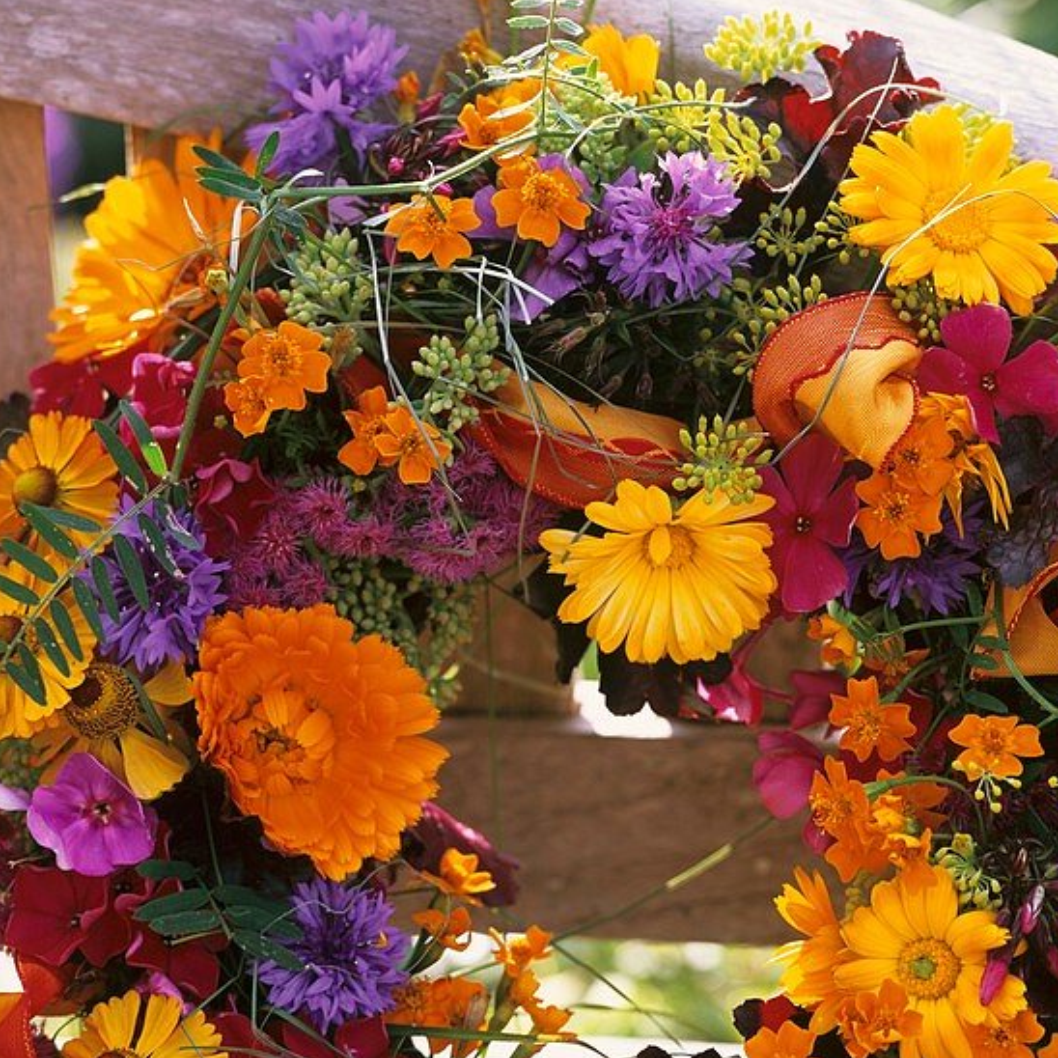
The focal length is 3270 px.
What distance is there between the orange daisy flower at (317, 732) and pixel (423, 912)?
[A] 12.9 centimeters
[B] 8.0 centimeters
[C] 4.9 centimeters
B
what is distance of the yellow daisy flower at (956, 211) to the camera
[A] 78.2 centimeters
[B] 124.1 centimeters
A
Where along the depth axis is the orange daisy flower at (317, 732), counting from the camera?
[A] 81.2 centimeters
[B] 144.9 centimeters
A
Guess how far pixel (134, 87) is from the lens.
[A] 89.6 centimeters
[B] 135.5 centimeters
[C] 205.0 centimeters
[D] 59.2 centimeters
A
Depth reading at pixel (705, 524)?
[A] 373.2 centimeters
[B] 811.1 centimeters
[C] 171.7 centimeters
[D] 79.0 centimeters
D
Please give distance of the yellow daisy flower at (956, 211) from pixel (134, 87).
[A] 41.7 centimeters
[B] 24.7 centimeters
B
